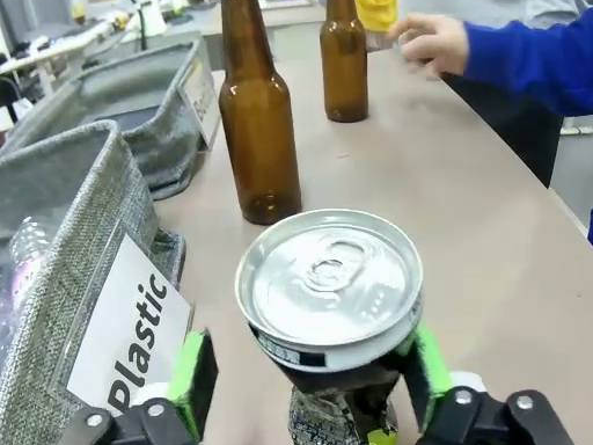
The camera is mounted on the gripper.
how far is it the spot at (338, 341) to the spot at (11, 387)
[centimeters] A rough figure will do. Close to 12 cm.
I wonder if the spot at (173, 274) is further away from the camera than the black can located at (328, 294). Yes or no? Yes.
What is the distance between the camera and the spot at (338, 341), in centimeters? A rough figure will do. Estimated at 10 cm.
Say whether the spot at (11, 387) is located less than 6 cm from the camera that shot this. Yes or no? No.
